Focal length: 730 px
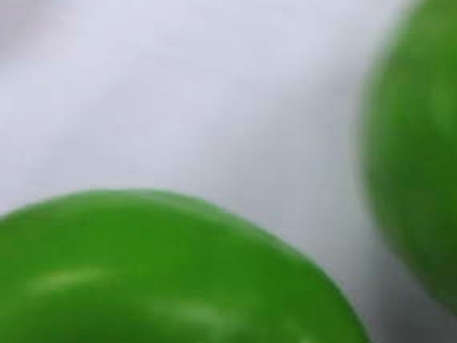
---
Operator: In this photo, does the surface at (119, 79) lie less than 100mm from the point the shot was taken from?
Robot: no
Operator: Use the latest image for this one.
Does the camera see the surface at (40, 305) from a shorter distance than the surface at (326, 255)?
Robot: yes
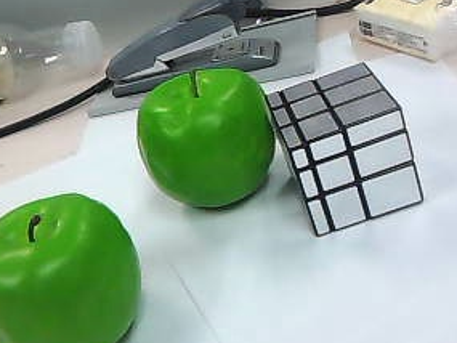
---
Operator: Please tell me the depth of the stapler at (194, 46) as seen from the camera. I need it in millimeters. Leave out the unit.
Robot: 546
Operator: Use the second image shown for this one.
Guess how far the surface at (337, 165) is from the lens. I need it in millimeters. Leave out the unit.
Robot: 360
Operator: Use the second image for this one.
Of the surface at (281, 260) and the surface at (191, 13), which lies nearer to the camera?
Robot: surface at (281, 260)
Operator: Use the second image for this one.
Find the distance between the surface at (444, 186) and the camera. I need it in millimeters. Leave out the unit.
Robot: 385
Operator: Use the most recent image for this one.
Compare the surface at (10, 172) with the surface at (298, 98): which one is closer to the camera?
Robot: surface at (298, 98)
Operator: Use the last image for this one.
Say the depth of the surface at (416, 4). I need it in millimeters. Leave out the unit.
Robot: 493
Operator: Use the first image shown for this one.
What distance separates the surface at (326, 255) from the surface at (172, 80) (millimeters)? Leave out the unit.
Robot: 60
